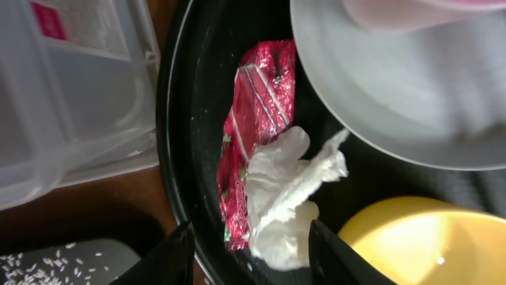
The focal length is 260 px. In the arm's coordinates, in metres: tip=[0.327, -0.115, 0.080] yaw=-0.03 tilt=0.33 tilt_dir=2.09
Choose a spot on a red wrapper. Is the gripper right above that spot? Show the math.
Red wrapper: pixel (261, 115)
Going straight down, the gripper lands at: (268, 185)
Gap right in the picture ≈ -0.007 m
Gap up in the picture ≈ 0.040 m
Picture right, in the arm's axes = (cos(yaw), sin(yaw)) = (cos(-0.03), sin(-0.03)) = (1.000, -0.030)
Picture up, in the arm's axes = (-sin(yaw), cos(yaw)) = (0.030, 1.000)
Move = gap right × picture right + gap up × picture up = -0.007 × (1.000, -0.030) + 0.040 × (0.030, 1.000) = (-0.006, 0.040) m
Target = tip + move = (0.327, -0.115) + (-0.006, 0.040) = (0.321, -0.075) m
Distance to move = √((-0.006)² + 0.040²) = 0.040 m
Lined up (within 0.02 m)? 0.040 ≥ 0.02, so no
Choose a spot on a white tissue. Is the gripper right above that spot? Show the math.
White tissue: pixel (285, 178)
Going straight down, the gripper lands at: (268, 185)
Gap right in the picture ≈ 0.010 m
Gap up in the picture ≈ 0.003 m
Picture right, in the arm's axes = (cos(yaw), sin(yaw)) = (cos(-0.03), sin(-0.03)) = (1.000, -0.030)
Picture up, in the arm's axes = (-sin(yaw), cos(yaw)) = (0.030, 1.000)
Move = gap right × picture right + gap up × picture up = 0.010 × (1.000, -0.030) + 0.003 × (0.030, 1.000) = (0.010, 0.003) m
Target = tip + move = (0.327, -0.115) + (0.010, 0.003) = (0.337, -0.112) m
Distance to move = √(0.010² + 0.003²) = 0.010 m
Lined up (within 0.02 m)? 0.010 < 0.02, so yes
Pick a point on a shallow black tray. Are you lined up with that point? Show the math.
Shallow black tray: pixel (218, 28)
Going straight down, the gripper lands at: (268, 185)
Gap right in the picture ≈ -0.038 m
Gap up in the picture ≈ 0.094 m
Picture right, in the arm's axes = (cos(yaw), sin(yaw)) = (cos(-0.03), sin(-0.03)) = (1.000, -0.030)
Picture up, in the arm's axes = (-sin(yaw), cos(yaw)) = (0.030, 1.000)
Move = gap right × picture right + gap up × picture up = -0.038 × (1.000, -0.030) + 0.094 × (0.030, 1.000) = (-0.035, 0.095) m
Target = tip + move = (0.327, -0.115) + (-0.035, 0.095) = (0.292, -0.020) m
Distance to move = √((-0.035)² + 0.095²) = 0.101 m
Lined up (within 0.02 m)? 0.101 ≥ 0.02, so no
